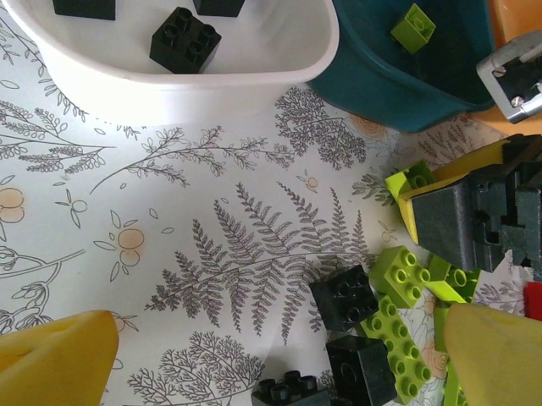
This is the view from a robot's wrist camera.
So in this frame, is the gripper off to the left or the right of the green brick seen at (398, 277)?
Left.
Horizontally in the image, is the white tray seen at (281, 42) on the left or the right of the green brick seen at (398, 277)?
Left.
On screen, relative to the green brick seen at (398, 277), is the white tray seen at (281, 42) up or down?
Up.
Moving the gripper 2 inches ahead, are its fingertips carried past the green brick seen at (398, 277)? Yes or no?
No.
